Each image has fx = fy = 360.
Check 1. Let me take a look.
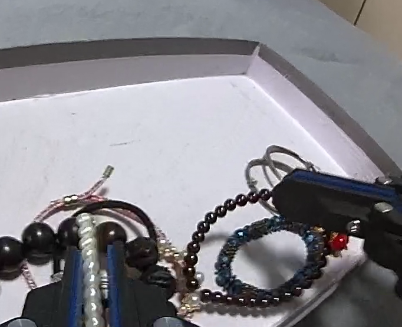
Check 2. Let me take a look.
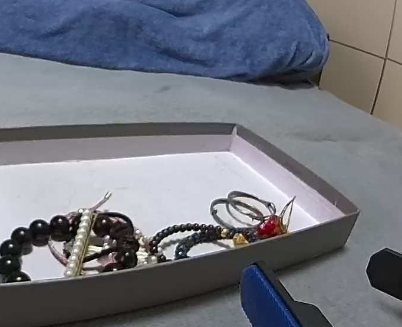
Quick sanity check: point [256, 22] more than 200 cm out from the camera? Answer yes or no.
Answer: No
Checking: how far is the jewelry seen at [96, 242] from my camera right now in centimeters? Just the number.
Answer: 22.8
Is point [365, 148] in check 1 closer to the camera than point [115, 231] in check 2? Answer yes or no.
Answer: No
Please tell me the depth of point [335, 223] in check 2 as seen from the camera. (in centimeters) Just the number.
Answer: 26.9
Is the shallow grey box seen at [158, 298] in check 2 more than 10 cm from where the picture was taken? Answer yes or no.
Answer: Yes
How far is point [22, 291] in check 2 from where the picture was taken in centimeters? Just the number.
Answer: 13.8
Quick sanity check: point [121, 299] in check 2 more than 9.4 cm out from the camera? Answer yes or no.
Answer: Yes
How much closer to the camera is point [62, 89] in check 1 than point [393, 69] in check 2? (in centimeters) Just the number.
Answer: 121.3
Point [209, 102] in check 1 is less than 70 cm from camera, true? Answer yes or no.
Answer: Yes
